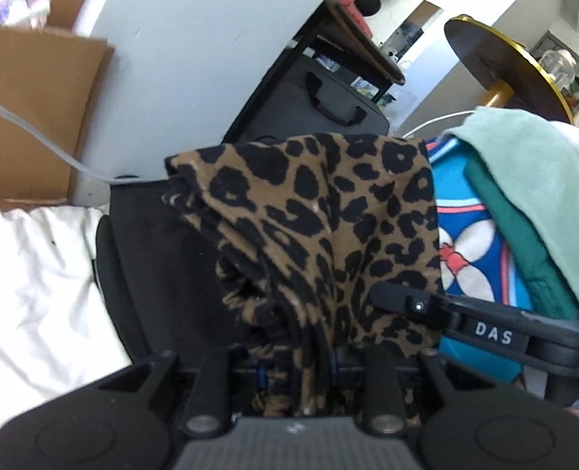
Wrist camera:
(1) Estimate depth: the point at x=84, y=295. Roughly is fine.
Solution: 10 in
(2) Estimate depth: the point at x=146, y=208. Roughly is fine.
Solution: 14 in
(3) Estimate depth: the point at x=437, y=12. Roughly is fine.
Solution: 78 in
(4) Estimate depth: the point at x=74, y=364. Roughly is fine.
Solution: 9 in
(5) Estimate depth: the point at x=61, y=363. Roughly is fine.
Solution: 8 in
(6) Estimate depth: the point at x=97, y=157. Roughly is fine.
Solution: 13 in
